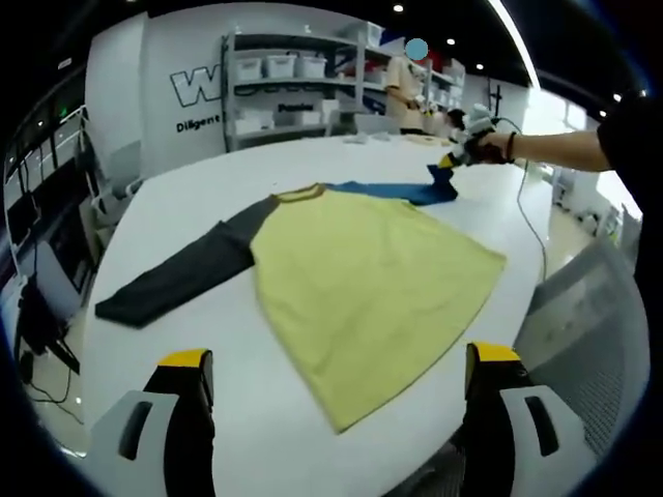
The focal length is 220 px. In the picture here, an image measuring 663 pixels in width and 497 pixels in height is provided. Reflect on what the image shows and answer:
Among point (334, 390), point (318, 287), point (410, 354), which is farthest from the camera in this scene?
point (318, 287)

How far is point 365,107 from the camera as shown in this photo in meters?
2.929

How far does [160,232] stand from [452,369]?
55.2cm

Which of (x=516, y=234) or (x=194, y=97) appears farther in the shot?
(x=194, y=97)

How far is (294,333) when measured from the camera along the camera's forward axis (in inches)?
8.48

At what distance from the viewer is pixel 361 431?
13.7 cm

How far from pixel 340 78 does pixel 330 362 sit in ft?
9.475

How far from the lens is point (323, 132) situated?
102.85 inches

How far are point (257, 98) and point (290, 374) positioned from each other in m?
2.858

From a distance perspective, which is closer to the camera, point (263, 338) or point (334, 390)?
point (334, 390)

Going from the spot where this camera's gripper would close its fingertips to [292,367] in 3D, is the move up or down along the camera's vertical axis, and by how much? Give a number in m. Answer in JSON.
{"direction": "down", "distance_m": 0.063}

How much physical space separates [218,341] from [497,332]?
330 mm

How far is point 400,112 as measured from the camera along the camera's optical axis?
4.856 feet

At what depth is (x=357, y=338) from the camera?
214 millimetres

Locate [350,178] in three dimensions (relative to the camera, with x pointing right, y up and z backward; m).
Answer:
(0.039, 0.192, -0.586)

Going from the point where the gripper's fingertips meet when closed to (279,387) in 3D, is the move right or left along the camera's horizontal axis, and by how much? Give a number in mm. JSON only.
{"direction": "left", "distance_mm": 50}

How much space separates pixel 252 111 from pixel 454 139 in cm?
205.4

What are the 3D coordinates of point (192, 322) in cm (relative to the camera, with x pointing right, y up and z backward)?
(-17.3, -8.9, -21.2)

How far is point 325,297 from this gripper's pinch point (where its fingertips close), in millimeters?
133

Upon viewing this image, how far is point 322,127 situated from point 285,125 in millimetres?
636

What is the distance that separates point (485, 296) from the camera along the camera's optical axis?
25.4 cm

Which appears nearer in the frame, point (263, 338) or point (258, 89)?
point (263, 338)

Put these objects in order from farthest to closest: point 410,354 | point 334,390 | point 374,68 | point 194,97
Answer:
point 374,68 → point 194,97 → point 410,354 → point 334,390

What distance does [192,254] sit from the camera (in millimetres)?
304

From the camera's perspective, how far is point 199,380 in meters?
0.066

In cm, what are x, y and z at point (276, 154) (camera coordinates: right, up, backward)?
(-24.9, 38.6, -83.1)

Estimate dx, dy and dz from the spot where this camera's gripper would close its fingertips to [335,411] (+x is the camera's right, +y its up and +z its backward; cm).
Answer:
(0.2, -8.9, -2.6)
